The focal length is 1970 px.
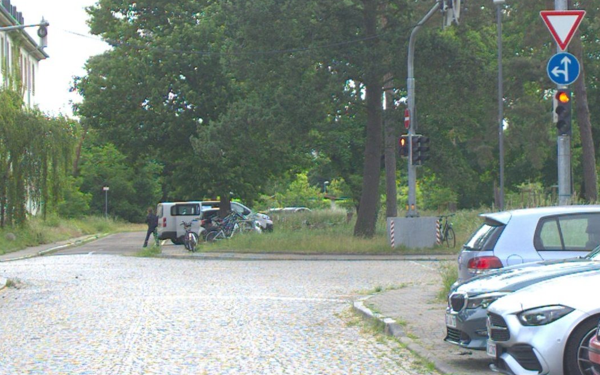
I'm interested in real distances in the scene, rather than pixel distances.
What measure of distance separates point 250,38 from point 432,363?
2292 inches

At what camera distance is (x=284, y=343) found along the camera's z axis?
2180cm

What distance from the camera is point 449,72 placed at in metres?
60.6

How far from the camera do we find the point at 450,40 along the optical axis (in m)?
61.0

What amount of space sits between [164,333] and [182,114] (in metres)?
54.1

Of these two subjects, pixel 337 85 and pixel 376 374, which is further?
pixel 337 85

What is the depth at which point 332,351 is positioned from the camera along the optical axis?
66.9 feet

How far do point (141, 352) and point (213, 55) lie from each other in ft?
180

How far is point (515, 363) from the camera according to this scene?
1638 centimetres

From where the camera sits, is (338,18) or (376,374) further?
(338,18)

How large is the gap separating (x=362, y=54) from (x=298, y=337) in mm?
43537

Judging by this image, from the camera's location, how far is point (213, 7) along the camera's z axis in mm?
77070

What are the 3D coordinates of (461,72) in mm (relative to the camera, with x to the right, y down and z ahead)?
(4947, -3501, 60398)

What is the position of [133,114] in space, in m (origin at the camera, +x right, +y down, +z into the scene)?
(-6.53, -2.86, 77.20)

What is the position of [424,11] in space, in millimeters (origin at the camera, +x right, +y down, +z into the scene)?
(4068, -5714, 64650)

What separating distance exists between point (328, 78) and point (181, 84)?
12132mm

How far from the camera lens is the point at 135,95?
7844 cm

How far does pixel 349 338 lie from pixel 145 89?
55.4 meters

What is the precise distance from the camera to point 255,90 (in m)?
74.8

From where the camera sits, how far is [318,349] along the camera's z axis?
20.8 meters
